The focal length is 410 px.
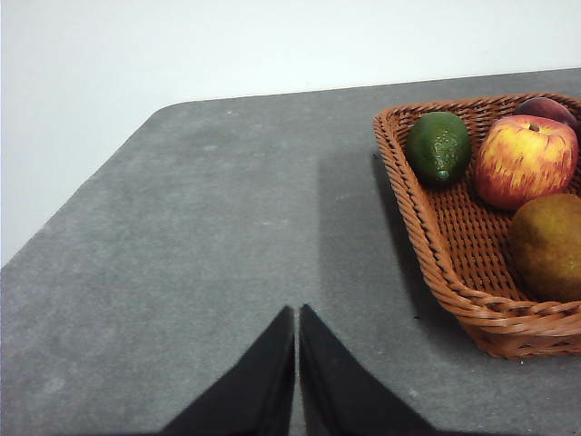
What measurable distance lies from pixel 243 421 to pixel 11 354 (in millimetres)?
276

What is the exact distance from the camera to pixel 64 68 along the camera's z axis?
68.7 centimetres

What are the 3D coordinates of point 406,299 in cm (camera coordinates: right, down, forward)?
(7.4, 5.5, 28.0)

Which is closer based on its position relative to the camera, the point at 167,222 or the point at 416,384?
the point at 416,384

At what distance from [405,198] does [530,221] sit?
0.248ft

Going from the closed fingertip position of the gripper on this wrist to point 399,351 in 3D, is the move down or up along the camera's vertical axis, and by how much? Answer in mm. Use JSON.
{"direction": "down", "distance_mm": 49}

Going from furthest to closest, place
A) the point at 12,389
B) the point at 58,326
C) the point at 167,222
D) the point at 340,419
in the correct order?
the point at 167,222 > the point at 58,326 > the point at 12,389 > the point at 340,419

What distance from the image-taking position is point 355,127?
553 mm

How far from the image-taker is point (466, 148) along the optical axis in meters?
0.354

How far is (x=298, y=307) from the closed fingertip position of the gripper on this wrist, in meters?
0.163

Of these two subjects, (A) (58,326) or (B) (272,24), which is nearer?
(A) (58,326)

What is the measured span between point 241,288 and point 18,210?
73.7 cm

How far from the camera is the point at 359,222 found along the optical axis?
1.189ft

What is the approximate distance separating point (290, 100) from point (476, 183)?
41.5 cm

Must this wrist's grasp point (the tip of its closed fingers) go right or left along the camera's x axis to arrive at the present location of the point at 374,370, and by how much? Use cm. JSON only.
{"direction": "right", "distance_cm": 4.3}

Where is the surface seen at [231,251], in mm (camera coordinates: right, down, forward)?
(-56, 27, 345)

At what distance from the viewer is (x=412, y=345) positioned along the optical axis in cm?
24.9

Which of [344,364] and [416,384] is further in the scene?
[416,384]

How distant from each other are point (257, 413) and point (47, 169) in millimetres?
859

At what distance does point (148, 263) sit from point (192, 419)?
28.9 centimetres

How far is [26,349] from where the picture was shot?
27.4cm

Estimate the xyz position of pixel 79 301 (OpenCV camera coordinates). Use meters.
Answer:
(-0.163, 0.062, 0.310)

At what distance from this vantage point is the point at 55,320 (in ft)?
0.968

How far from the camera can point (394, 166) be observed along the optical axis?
0.319m

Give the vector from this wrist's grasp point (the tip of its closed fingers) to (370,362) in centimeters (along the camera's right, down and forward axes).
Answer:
(4.2, 5.4, 11.8)

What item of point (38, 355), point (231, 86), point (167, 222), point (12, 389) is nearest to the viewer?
point (12, 389)

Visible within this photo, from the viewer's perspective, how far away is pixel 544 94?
402mm
